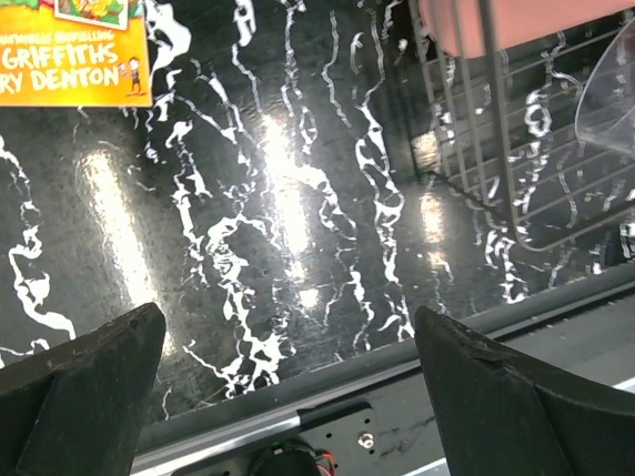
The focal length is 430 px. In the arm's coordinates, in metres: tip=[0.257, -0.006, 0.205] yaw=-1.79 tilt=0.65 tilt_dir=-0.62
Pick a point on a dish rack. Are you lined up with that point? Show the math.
Dish rack: at (501, 141)
Going straight down, the gripper lands at: (221, 212)
Offset right in the image ≈ 0.149 m
Offset up in the image ≈ 0.057 m
Image right, in the arm's axes = (cos(yaw), sin(yaw)) = (cos(-1.79), sin(-1.79)) = (-0.217, -0.976)
Image up, in the arm's axes = (-sin(yaw), cos(yaw)) = (0.976, -0.217)
Move = offset right * image right + offset up * image up = 0.149 * (-0.217, -0.976) + 0.057 * (0.976, -0.217) = (0.023, -0.158) m
Goal = tip + move = (0.257, -0.006) + (0.023, -0.158) = (0.280, -0.164) m
Distance to move = sqrt(0.023^2 + (-0.158)^2) = 0.160 m
Lined up (within 0.02 m)? 0.160 >= 0.02, so no
